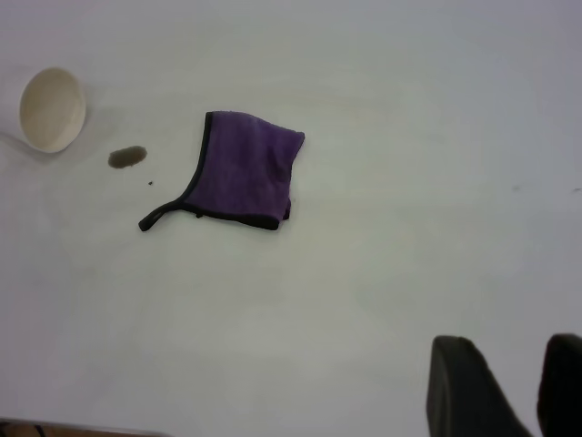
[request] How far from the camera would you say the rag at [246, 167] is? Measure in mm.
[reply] 567 mm, roughly.
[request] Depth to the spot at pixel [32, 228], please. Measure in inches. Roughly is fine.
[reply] Roughly 22 in from the viewpoint.
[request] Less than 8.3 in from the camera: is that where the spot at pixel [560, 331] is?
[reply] no
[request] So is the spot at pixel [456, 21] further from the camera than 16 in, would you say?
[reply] yes
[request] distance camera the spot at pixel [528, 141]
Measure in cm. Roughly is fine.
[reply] Depth: 58 cm.
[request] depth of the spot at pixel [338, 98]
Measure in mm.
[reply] About 623 mm.
